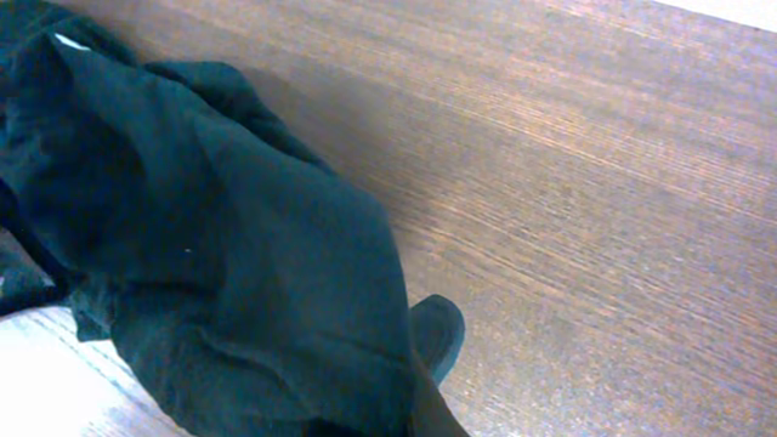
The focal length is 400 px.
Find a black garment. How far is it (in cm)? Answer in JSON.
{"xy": [227, 247], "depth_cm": 24.7}
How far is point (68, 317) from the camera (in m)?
0.267
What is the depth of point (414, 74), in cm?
29.9
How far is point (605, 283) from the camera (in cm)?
24.0
